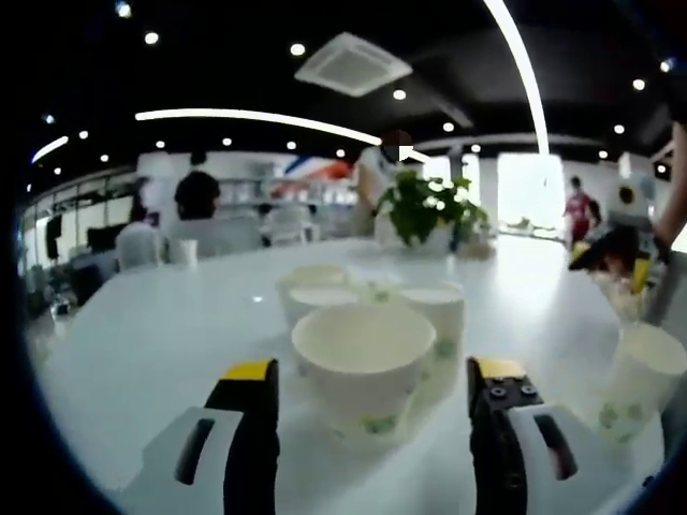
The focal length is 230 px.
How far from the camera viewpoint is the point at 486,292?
0.404m

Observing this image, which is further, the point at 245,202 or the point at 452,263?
the point at 245,202

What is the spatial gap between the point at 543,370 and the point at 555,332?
10.3cm

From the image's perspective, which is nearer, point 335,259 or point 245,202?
point 335,259

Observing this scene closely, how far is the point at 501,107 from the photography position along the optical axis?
8.988 ft

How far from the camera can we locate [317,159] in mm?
5236

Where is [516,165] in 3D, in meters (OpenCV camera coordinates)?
(3.437, -2.250, 4.079)

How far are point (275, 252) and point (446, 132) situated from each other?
16.322ft

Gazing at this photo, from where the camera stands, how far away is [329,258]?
0.747 m

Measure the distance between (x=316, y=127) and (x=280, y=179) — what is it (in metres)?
1.759

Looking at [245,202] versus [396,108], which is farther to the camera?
[245,202]

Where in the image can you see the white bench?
(161, 333)

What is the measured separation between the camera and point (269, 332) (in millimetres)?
266

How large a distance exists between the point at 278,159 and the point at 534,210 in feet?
19.403

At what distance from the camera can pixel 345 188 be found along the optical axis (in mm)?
5699

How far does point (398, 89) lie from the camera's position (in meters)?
2.304

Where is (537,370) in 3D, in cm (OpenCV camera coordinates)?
(17.4, 10.9, 16.6)

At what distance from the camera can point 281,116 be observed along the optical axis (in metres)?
2.879
